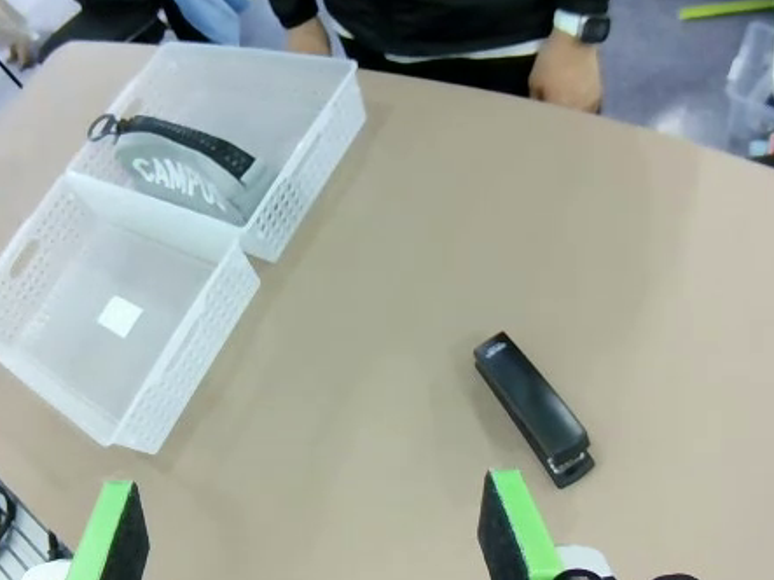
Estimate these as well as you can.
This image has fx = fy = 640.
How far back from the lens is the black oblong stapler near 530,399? Approx. 40.9 centimeters
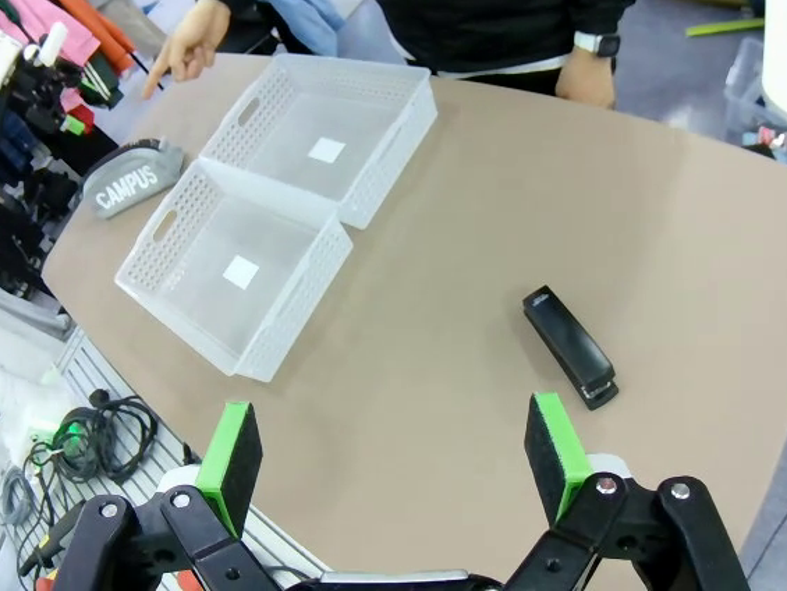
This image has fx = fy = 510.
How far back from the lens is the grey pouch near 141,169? Approx. 78.9 centimeters
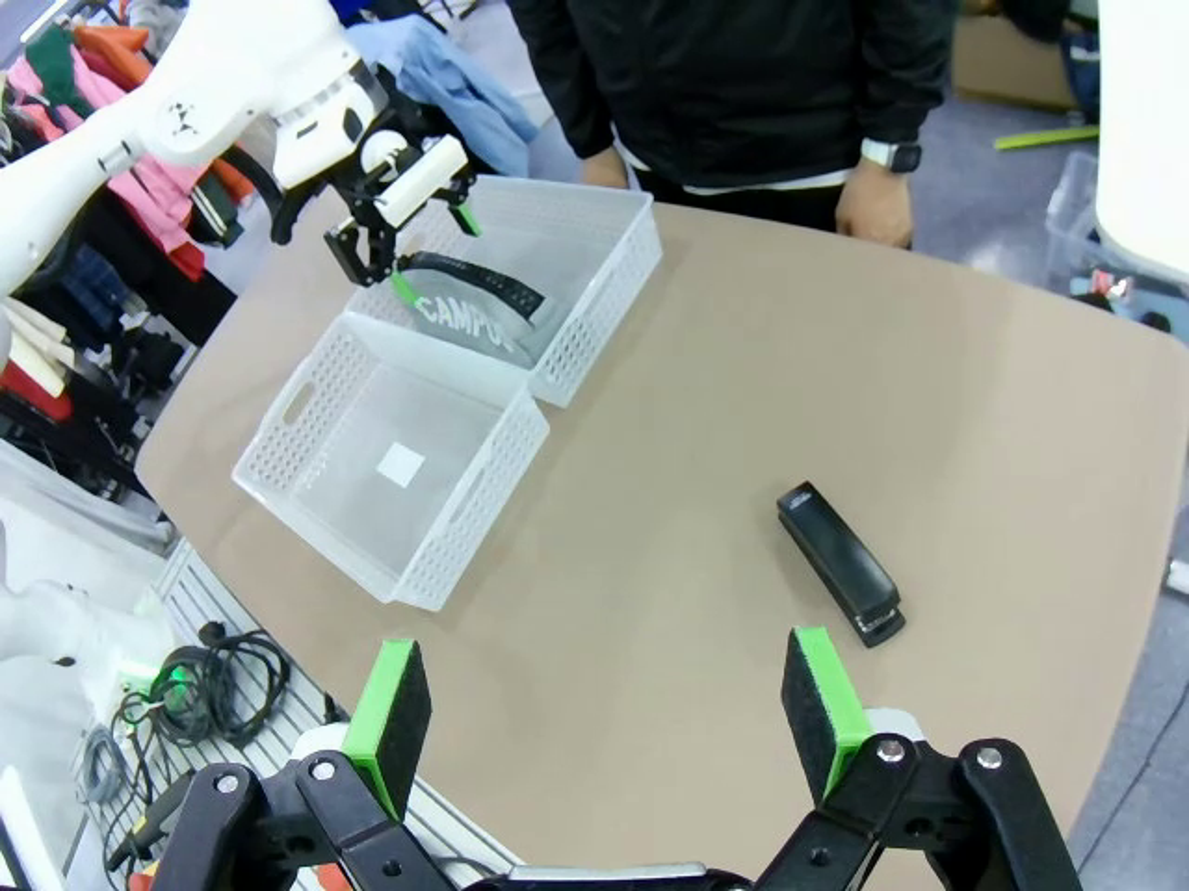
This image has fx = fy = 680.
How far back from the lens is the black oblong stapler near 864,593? Approx. 38.4 centimeters
